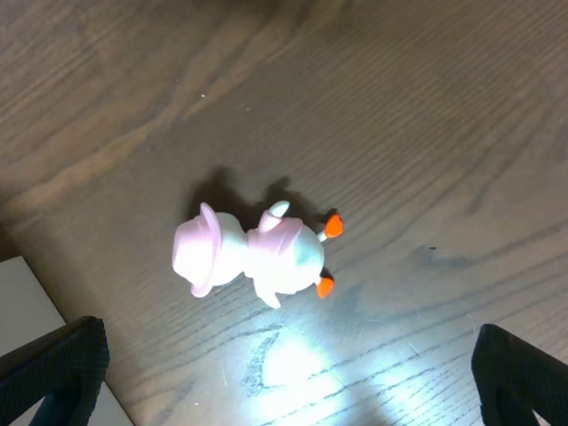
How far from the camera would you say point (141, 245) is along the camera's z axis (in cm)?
30.8

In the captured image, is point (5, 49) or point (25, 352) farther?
point (5, 49)

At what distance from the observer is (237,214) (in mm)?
301

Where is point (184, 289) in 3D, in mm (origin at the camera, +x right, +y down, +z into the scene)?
(-81, 62, 311)

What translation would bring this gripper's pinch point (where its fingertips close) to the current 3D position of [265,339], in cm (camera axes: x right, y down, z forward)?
(-1.5, 6.8, 21.9)

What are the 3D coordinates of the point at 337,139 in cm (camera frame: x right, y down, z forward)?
(4.1, -5.6, 29.1)

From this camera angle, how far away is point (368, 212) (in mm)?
297

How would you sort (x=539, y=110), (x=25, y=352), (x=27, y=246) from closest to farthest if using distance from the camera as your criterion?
(x=25, y=352) → (x=539, y=110) → (x=27, y=246)

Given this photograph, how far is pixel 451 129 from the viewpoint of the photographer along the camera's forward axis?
0.29 m

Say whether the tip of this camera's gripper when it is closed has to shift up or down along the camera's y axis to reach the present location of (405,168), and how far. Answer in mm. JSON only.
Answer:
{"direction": "up", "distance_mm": 68}

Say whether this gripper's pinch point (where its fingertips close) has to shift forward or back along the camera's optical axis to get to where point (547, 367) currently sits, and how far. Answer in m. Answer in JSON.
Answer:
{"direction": "back", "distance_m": 0.025}

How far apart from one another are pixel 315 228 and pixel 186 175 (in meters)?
0.11

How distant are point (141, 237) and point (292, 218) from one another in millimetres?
125

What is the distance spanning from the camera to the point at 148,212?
0.997 ft

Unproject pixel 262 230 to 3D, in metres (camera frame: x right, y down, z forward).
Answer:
(-0.015, 0.012, 0.270)

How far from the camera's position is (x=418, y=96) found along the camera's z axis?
285 millimetres

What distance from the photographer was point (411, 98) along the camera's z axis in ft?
0.94

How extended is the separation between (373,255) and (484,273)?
0.09 m

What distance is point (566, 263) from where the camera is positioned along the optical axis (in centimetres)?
29.6

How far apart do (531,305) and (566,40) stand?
0.657ft

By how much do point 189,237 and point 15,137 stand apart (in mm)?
173

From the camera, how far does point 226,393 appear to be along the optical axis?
1.053 ft

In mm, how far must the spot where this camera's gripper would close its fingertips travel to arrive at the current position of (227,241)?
167

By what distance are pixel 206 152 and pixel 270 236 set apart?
0.09 meters

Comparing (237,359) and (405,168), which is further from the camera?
(237,359)

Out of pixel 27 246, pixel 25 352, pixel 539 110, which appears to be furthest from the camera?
pixel 27 246

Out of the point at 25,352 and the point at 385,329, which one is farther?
the point at 385,329
